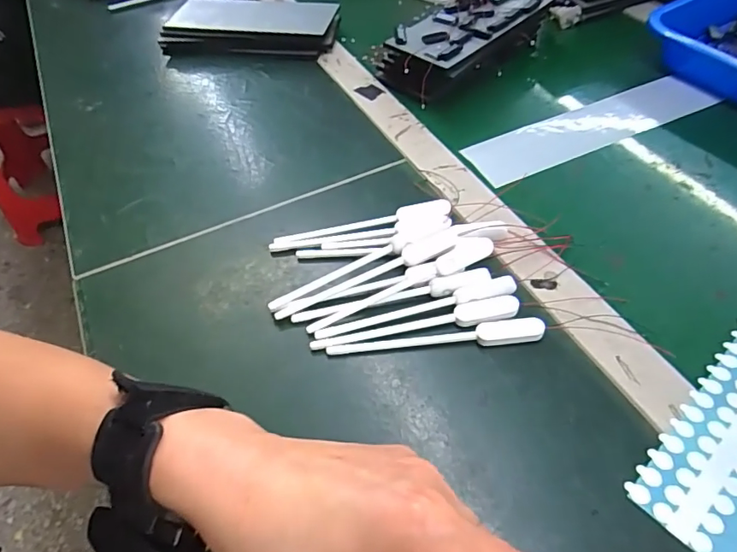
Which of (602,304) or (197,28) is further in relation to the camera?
(197,28)

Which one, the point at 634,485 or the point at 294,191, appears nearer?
the point at 634,485

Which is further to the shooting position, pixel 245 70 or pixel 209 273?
pixel 245 70

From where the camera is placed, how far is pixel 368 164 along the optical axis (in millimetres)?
461

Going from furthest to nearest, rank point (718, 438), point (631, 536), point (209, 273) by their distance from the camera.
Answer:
point (209, 273)
point (718, 438)
point (631, 536)

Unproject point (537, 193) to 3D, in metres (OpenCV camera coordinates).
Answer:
(0.145, -0.071, 0.426)

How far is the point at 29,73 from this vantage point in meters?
1.067

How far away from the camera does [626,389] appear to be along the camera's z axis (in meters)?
0.314

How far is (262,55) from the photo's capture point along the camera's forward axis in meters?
0.583

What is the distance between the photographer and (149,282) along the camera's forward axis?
0.393 meters

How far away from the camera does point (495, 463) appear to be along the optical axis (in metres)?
0.293

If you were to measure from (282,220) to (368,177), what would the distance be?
0.090 metres

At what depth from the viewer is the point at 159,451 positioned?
0.195 metres

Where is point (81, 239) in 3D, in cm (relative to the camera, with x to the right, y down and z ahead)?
(-23.7, -3.0, 41.2)

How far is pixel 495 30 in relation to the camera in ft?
1.663

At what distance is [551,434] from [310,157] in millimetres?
318

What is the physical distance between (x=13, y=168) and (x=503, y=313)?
1666 mm

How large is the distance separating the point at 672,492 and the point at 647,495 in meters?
0.014

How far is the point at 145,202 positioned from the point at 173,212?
0.029 meters

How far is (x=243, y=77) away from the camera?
22.32 inches

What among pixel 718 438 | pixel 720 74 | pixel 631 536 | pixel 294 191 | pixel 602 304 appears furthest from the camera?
pixel 720 74

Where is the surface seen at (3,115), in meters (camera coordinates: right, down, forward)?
(-0.902, -0.397, 1.231)

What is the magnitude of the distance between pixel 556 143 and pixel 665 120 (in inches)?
4.23
